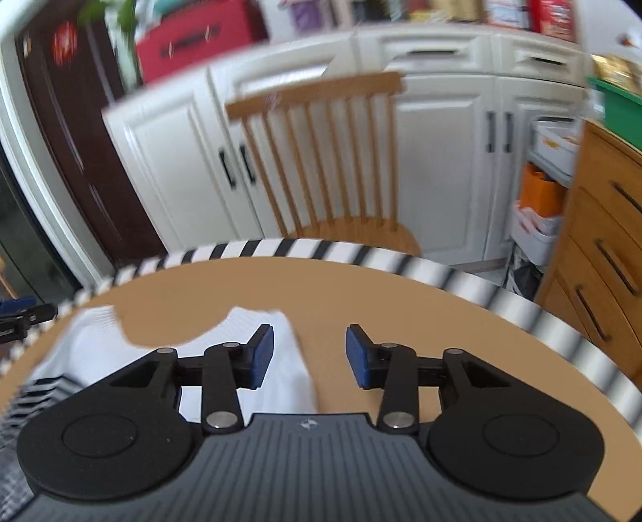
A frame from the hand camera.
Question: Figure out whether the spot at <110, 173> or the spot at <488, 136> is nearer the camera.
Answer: spot at <488, 136>

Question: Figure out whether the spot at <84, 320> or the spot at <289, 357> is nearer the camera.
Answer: spot at <289, 357>

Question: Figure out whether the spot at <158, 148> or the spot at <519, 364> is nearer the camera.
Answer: spot at <519, 364>

